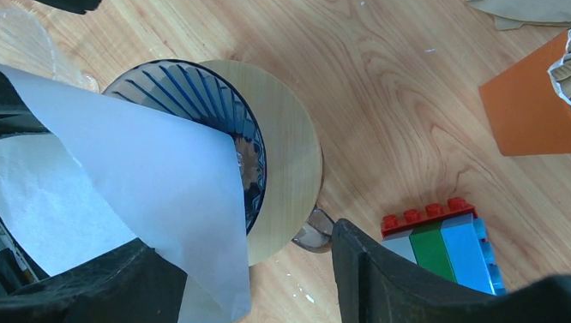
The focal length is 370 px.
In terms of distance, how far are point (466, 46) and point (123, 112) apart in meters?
0.25

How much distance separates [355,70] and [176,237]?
0.743 ft

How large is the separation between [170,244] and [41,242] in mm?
64

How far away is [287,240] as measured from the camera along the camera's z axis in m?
0.20

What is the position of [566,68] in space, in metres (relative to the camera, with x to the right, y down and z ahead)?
(0.119, -0.039, 0.160)

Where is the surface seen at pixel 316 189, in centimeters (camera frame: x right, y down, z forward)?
(1.7, 1.5, 19.7)

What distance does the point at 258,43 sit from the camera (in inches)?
12.41

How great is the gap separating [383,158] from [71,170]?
223 mm

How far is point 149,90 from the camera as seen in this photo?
17.3 centimetres

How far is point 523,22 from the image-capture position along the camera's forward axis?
26.9cm

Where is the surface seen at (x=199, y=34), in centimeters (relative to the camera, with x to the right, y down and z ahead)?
(-7.6, -11.2, 32.7)

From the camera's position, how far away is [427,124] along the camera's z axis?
0.28 metres

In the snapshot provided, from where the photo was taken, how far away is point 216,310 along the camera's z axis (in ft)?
0.39

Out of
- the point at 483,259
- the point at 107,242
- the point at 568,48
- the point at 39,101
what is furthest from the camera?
the point at 483,259

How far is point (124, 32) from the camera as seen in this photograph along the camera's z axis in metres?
0.34

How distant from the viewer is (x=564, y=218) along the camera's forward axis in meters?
0.26

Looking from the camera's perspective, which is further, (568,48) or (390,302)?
(568,48)

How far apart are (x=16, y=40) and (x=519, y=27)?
393 millimetres

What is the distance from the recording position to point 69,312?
6.1 centimetres

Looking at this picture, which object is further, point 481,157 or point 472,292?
point 481,157

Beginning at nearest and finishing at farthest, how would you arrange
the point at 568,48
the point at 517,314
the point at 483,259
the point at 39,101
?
the point at 517,314 → the point at 39,101 → the point at 568,48 → the point at 483,259

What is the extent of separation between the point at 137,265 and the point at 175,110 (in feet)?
0.36

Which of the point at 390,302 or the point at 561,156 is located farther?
the point at 561,156
